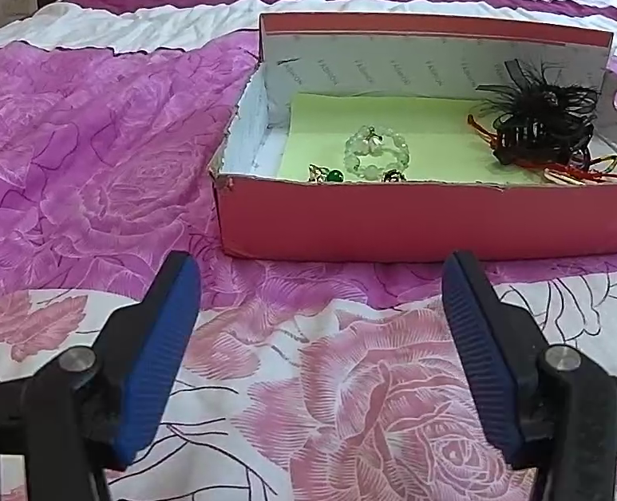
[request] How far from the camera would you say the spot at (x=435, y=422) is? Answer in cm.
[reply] Approximately 16 cm
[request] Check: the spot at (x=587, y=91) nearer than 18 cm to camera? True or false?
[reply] False
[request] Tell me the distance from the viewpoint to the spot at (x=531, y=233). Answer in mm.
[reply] Approximately 219 mm
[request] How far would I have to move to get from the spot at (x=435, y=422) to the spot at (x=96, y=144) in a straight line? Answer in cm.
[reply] Approximately 28 cm
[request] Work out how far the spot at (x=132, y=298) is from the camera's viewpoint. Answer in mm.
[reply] Approximately 210 mm
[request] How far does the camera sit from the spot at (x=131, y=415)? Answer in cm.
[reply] Approximately 7 cm
